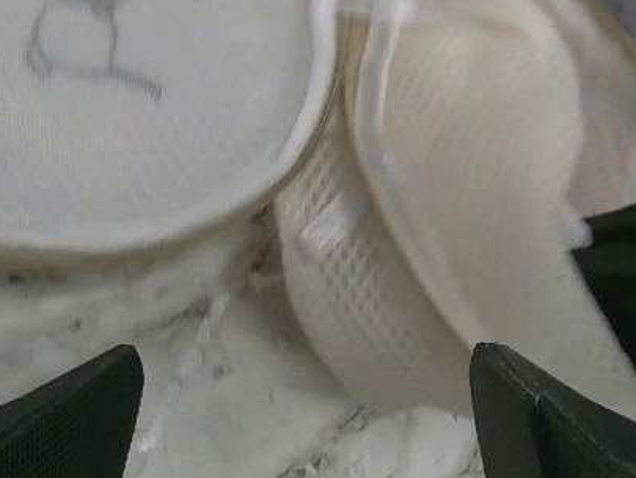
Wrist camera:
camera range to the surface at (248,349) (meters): 0.252
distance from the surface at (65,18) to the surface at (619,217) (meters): 0.184
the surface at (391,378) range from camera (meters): 0.214
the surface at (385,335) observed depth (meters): 0.204
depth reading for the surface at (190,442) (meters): 0.231
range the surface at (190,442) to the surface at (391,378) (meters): 0.074
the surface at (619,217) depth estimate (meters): 0.203
